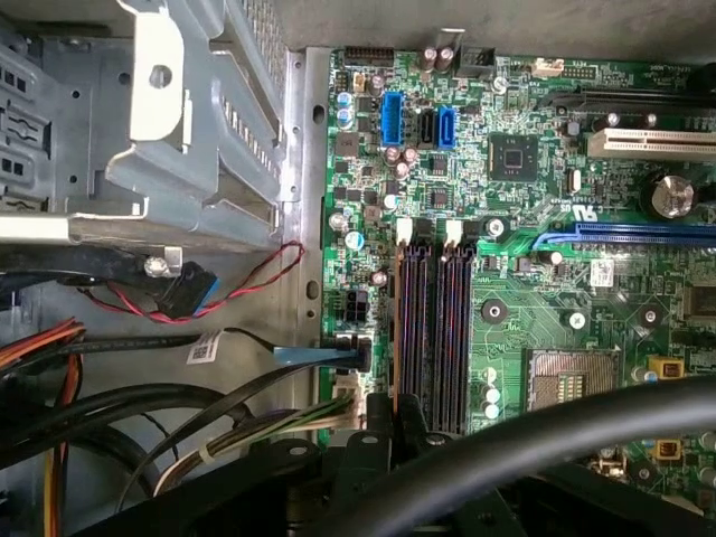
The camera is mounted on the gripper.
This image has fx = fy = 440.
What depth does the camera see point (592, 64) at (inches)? 8.1 inches.
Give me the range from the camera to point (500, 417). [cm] 20.7 centimetres.
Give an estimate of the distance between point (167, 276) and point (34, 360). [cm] 8.9 centimetres.
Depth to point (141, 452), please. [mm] 184 millimetres.
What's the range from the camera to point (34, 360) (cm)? 18.2 centimetres.
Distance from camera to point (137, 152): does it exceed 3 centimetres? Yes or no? Yes.
